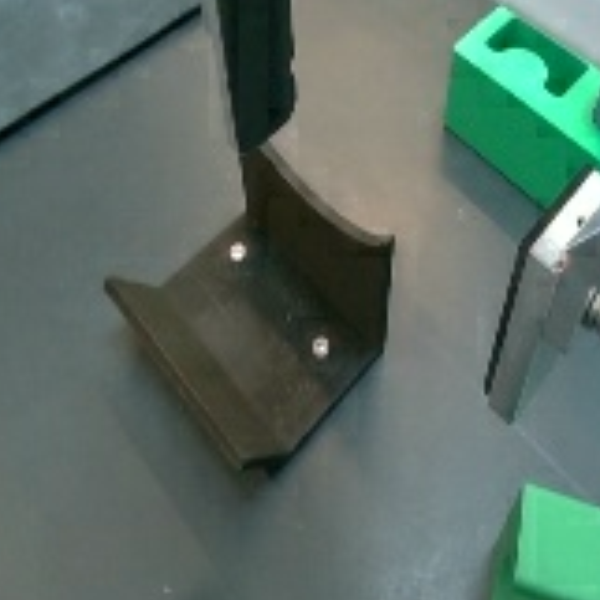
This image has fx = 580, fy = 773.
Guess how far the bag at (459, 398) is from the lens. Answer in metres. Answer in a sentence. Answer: I can't tell, because I don't see any bag.
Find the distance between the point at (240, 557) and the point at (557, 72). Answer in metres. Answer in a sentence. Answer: It's about 0.322 m.
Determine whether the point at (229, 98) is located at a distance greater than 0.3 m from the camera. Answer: no
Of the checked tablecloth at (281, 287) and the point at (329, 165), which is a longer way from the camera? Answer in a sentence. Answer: This image doesn't seem to have a checked tablecloth in it.
